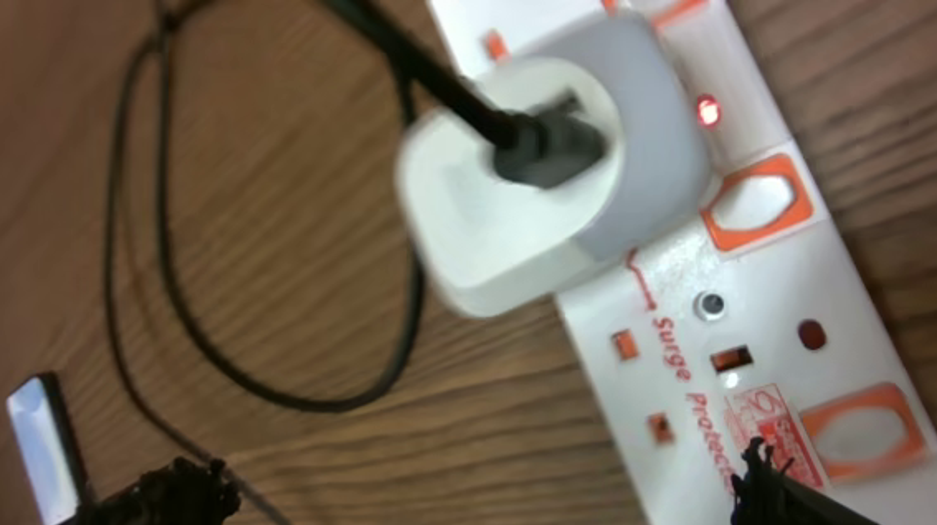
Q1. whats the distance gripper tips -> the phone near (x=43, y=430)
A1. approx. 421 mm

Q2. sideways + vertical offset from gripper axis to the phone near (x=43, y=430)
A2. 310 mm to the left; 172 mm down

